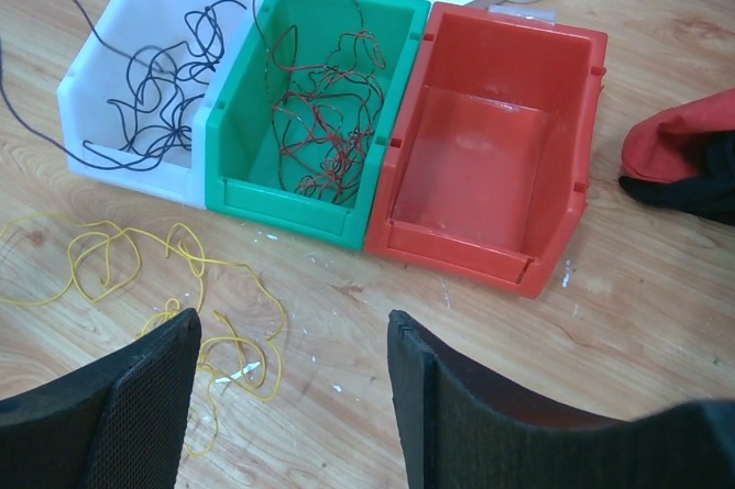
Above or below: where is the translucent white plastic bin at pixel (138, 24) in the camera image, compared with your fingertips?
above

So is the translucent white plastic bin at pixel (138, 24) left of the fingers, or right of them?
left

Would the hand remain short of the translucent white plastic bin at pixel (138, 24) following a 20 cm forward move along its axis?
yes

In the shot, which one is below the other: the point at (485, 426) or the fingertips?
the point at (485, 426)

